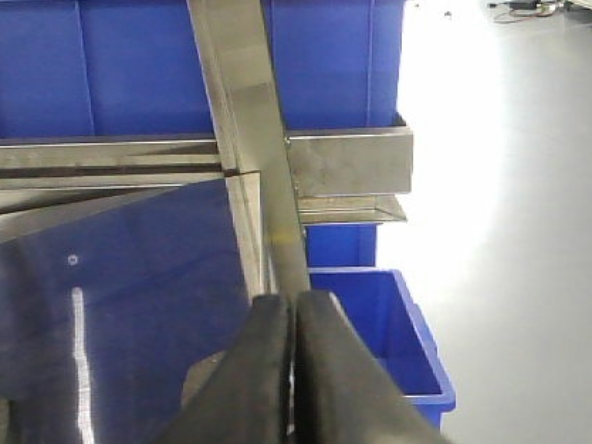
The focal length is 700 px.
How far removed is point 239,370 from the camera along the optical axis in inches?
3.66

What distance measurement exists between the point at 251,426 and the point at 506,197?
228.7 centimetres

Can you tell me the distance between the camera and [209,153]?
27.44 inches

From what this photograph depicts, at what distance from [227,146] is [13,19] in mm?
247

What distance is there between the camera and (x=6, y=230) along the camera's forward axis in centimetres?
62.1

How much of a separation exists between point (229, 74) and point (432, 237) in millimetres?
1579

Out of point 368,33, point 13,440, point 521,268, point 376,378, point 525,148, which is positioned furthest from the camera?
point 525,148

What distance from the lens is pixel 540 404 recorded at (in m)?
1.46

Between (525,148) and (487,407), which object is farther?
(525,148)

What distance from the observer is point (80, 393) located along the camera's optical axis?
15.64 inches

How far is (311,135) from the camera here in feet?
2.32

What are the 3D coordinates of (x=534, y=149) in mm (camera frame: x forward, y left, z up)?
(2550, -864, 263)

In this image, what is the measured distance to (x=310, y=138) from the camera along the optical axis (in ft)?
2.30

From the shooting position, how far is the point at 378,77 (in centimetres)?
72.5

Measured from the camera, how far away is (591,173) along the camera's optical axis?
2.32m

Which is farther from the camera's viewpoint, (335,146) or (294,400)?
(335,146)

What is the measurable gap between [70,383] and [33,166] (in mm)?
350

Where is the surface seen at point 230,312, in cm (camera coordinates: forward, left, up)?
(44.8, 4.1, -5.7)

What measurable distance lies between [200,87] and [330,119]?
0.14 meters

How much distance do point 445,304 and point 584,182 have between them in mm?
799

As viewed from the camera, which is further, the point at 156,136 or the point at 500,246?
the point at 500,246

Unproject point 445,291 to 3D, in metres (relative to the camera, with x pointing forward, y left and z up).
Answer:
(1.861, -0.389, -0.182)

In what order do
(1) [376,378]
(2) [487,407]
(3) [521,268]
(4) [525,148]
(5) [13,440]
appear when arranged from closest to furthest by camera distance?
(1) [376,378], (5) [13,440], (2) [487,407], (3) [521,268], (4) [525,148]
